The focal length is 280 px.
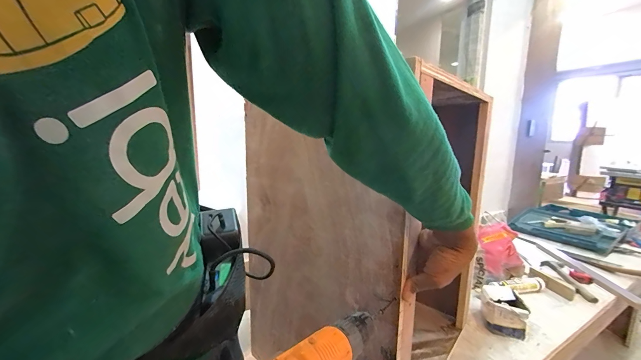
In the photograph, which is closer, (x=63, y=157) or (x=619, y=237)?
(x=63, y=157)

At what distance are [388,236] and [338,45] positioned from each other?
0.318 m

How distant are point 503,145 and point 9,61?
2.287m

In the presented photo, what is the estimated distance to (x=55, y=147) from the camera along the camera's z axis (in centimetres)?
14.2

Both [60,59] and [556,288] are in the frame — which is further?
[556,288]

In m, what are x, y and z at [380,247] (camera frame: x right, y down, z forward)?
(0.097, 0.110, 0.449)

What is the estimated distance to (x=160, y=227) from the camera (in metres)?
0.200

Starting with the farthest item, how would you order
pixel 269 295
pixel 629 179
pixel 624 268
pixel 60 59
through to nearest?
1. pixel 629 179
2. pixel 624 268
3. pixel 269 295
4. pixel 60 59

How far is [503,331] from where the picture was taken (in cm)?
80.3

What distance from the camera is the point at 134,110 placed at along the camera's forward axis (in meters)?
0.159

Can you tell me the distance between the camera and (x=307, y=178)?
542 mm

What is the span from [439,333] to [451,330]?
39mm

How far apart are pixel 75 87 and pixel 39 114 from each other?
21 mm

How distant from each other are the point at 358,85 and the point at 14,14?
18.9cm

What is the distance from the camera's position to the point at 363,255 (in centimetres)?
47.4

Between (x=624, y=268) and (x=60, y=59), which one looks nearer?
(x=60, y=59)

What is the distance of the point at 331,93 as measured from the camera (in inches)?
8.52

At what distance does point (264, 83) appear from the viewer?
213 millimetres

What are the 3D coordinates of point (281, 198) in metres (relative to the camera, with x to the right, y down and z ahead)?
(-0.085, 0.040, 0.599)

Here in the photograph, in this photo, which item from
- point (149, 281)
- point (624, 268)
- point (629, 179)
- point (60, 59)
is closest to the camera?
point (60, 59)

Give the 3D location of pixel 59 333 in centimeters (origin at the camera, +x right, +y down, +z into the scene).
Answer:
(-17.1, 10.1, 18.0)

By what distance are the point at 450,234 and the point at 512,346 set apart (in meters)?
0.619

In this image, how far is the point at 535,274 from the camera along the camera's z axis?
110.2cm
